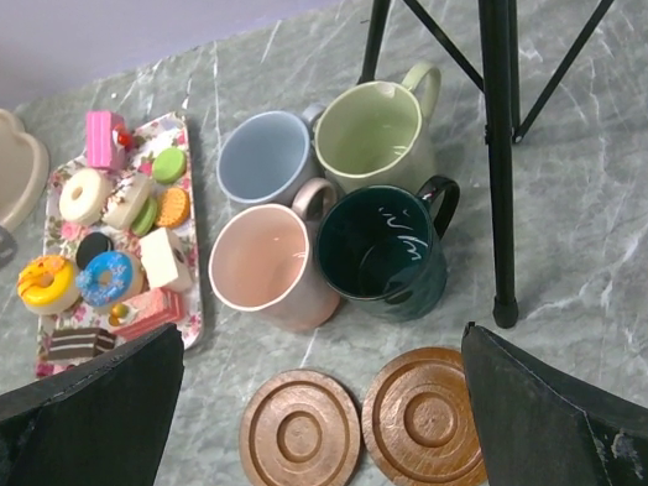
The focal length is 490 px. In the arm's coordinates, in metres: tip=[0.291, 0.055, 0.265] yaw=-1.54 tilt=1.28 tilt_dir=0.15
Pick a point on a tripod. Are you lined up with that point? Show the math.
Tripod: pixel (507, 127)
Going straight down, the gripper lands at: (460, 414)
Error right in the image ≈ 0.061 m
Error up in the image ≈ 0.134 m
Image right, in the arm's axes = (cos(yaw), sin(yaw)) = (cos(-1.54), sin(-1.54)) = (0.031, -1.000)
Image up, in the arm's axes = (-sin(yaw), cos(yaw)) = (1.000, 0.031)
Move = error right × image right + error up × image up = 0.061 × (0.031, -1.000) + 0.134 × (1.000, 0.031) = (0.136, -0.057) m
New position = tip + move = (0.291, 0.055) + (0.136, -0.057) = (0.427, -0.002) m
Distance to move = √(0.136² + (-0.057)²) = 0.147 m
Lined up (within 0.02 m)? 0.147 ≥ 0.02, so no
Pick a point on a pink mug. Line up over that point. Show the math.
Pink mug: pixel (265, 276)
Going straight down, the gripper lands at: (460, 414)
Error right in the image ≈ -0.155 m
Error up in the image ≈ 0.120 m
Image right, in the arm's axes = (cos(yaw), sin(yaw)) = (cos(-1.54), sin(-1.54)) = (0.031, -1.000)
Image up, in the arm's axes = (-sin(yaw), cos(yaw)) = (1.000, 0.031)
Move = error right × image right + error up × image up = -0.155 × (0.031, -1.000) + 0.120 × (1.000, 0.031) = (0.115, 0.159) m
New position = tip + move = (0.291, 0.055) + (0.115, 0.159) = (0.406, 0.214) m
Distance to move = √(0.115² + 0.159²) = 0.196 m
Lined up already (within 0.02 m)? 0.196 ≥ 0.02, so no
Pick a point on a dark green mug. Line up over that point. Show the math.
Dark green mug: pixel (381, 257)
Going straight down, the gripper lands at: (460, 414)
Error right in the image ≈ -0.053 m
Error up in the image ≈ 0.129 m
Image right, in the arm's axes = (cos(yaw), sin(yaw)) = (cos(-1.54), sin(-1.54)) = (0.031, -1.000)
Image up, in the arm's axes = (-sin(yaw), cos(yaw)) = (1.000, 0.031)
Move = error right × image right + error up × image up = -0.053 × (0.031, -1.000) + 0.129 × (1.000, 0.031) = (0.127, 0.057) m
New position = tip + move = (0.291, 0.055) + (0.127, 0.057) = (0.418, 0.112) m
Distance to move = √(0.127² + 0.057²) = 0.139 m
Lined up already (within 0.02 m)? 0.139 ≥ 0.02, so no
